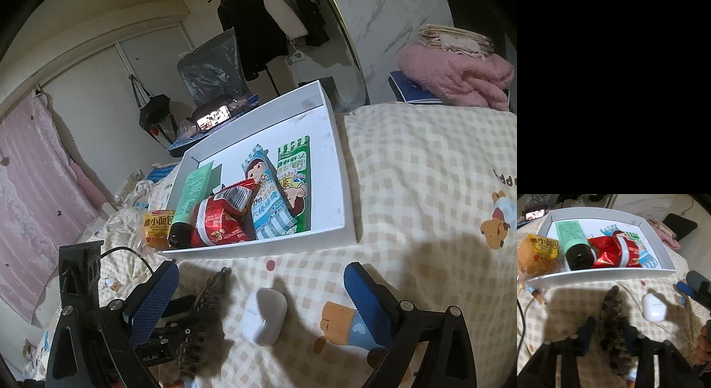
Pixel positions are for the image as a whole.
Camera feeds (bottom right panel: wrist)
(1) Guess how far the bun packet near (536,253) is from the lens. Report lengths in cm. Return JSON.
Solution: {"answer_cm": 6.1}
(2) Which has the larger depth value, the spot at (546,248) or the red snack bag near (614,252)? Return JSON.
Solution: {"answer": "red snack bag near (614,252)"}
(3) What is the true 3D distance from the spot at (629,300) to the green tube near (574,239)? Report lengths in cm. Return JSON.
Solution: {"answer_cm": 11.8}
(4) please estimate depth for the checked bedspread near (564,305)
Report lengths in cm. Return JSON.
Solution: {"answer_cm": 10.5}
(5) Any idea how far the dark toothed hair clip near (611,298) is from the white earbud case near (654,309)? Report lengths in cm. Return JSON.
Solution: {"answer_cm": 7.1}
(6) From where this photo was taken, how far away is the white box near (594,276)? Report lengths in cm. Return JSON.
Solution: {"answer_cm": 11.7}
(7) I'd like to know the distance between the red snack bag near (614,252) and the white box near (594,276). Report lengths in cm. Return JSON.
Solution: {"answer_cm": 4.0}
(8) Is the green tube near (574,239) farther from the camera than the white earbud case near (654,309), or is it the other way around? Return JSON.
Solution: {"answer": "white earbud case"}
